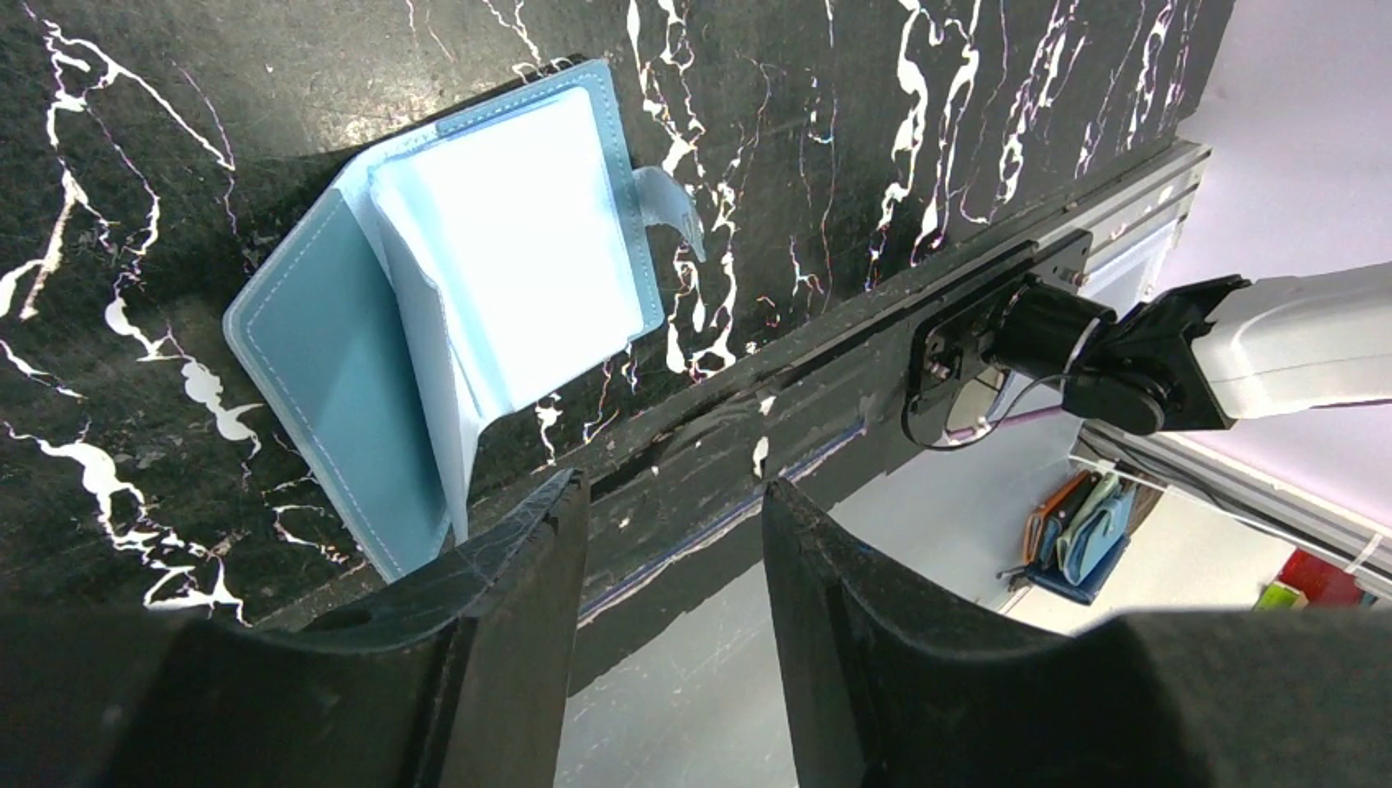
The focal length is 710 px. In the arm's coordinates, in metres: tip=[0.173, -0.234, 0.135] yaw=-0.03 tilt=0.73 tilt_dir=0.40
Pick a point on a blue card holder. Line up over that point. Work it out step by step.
Blue card holder: at (370, 368)
Spot straight below the gripper: (448, 299)
Gap right in the image ≈ -0.032 m
Gap up in the image ≈ -0.006 m
Image right, in the arm's axes = (cos(yaw), sin(yaw)) = (cos(-0.03), sin(-0.03)) = (1.000, -0.030)
Image up, in the arm's axes = (-sin(yaw), cos(yaw)) = (0.030, 1.000)
Move = gap right × image right + gap up × image up = -0.032 × (1.000, -0.030) + (-0.006) × (0.030, 1.000) = (-0.032, -0.005) m
New position = tip + move = (0.173, -0.234) + (-0.032, -0.005) = (0.141, -0.239) m
Length of the move = √((-0.032)² + (-0.005)²) = 0.032 m
Lined up before moving (within 0.02 m)? 0.032 ≥ 0.02, so no
